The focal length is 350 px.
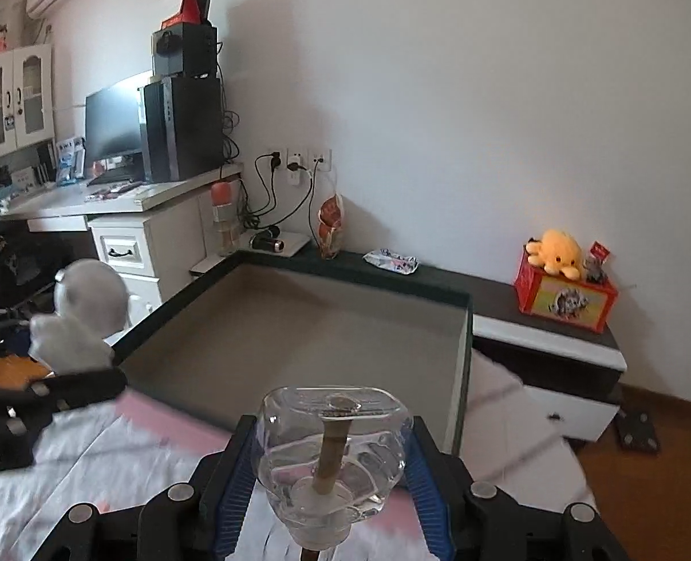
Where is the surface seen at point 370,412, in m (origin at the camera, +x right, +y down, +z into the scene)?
(0.008, 0.040, 0.102)

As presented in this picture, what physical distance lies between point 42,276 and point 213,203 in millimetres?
1100

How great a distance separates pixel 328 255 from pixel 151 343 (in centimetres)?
103.1

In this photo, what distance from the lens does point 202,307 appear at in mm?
362

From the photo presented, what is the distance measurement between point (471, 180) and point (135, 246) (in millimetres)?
1108

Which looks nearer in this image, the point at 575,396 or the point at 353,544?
the point at 353,544

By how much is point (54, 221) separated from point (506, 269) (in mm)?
1739

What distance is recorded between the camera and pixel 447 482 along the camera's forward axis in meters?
0.07

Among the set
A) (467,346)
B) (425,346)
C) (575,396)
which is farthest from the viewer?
(575,396)

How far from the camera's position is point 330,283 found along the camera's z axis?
399mm

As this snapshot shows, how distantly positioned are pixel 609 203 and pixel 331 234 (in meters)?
1.03

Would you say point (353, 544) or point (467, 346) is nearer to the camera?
point (353, 544)

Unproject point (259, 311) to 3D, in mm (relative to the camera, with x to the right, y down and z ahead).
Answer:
(-99, 35, 395)

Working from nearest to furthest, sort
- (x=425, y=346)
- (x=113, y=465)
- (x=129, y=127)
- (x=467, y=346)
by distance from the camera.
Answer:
1. (x=113, y=465)
2. (x=467, y=346)
3. (x=425, y=346)
4. (x=129, y=127)

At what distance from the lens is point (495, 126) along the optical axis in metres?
1.02

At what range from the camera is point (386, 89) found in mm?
1077

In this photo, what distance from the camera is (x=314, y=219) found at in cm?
135.4

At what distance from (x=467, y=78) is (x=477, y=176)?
1.146ft

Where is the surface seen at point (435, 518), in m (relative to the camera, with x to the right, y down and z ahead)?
(0.022, 0.055, 0.067)

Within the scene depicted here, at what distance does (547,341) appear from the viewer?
3.004 ft

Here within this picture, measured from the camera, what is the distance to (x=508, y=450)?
239mm

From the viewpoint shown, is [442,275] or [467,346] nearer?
[467,346]

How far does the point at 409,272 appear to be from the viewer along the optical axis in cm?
120.2
